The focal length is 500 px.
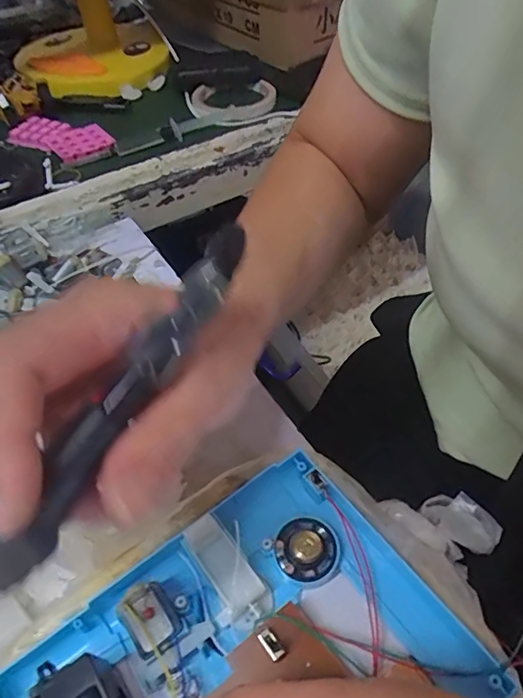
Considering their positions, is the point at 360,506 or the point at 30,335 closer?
the point at 30,335

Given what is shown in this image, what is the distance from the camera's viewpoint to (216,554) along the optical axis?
0.229 meters

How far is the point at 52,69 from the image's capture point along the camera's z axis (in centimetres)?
60.9

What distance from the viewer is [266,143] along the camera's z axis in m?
0.515

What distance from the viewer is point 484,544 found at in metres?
0.234

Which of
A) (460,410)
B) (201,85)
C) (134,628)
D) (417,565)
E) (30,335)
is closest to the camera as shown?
(30,335)

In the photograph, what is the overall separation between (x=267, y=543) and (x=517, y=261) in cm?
17.3

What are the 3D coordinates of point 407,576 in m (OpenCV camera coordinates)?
(0.067, 0.104, 0.225)

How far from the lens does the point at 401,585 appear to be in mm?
224

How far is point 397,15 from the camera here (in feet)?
0.827

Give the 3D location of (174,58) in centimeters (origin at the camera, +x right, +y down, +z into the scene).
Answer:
(-11.5, -38.4, 66.7)

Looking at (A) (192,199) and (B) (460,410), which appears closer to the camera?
(B) (460,410)

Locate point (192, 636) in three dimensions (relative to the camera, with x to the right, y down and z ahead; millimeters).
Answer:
(-29, 121, 210)

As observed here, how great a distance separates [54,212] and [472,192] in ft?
1.157

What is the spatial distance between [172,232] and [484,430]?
348 millimetres

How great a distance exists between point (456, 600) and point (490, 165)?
195 mm

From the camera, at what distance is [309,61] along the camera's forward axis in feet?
2.132

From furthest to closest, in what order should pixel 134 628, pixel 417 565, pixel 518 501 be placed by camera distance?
pixel 518 501 → pixel 417 565 → pixel 134 628

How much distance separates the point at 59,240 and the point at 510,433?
0.386 metres

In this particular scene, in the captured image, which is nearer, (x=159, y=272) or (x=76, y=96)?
(x=159, y=272)

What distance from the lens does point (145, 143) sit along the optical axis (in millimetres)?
531

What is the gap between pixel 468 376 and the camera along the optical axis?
13.66 inches
